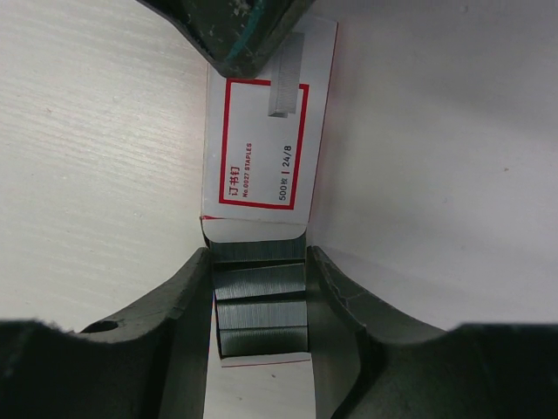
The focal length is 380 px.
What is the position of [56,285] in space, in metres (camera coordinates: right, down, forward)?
(-0.093, 0.032, 0.153)

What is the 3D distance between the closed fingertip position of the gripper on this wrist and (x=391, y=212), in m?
0.054

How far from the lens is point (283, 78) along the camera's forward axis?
122mm

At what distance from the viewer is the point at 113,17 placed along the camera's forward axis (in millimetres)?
122

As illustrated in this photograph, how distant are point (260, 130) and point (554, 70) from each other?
105mm

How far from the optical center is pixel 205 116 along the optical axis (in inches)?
4.90

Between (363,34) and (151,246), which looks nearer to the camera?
(363,34)

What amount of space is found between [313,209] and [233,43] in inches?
2.83

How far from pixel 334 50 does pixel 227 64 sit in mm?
40

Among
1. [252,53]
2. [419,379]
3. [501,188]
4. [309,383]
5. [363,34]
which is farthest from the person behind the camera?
[309,383]

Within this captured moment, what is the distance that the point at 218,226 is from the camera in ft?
0.457

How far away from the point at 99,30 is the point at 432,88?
0.380 feet

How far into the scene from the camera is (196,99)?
13.2 centimetres

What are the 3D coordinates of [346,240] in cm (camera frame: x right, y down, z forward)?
(2.7, 1.2, 15.3)

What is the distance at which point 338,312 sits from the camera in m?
0.084

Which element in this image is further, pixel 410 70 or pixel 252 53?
pixel 410 70

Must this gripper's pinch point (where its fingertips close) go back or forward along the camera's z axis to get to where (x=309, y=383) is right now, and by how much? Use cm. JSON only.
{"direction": "forward", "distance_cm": 2.8}

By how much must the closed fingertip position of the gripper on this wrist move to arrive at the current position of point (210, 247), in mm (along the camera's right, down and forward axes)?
(-18, -3, -7)

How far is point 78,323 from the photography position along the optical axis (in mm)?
160

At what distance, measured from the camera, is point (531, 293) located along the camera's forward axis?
0.545 ft

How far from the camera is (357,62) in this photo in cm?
13.0

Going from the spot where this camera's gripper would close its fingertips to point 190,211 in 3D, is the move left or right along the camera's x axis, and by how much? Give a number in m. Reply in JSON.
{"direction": "left", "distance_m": 0.027}

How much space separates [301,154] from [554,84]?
94mm

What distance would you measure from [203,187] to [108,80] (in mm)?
49

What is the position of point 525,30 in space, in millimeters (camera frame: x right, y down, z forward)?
(83, -61, 130)

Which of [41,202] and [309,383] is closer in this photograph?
[41,202]

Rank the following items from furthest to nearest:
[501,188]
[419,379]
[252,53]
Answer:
[501,188] → [252,53] → [419,379]
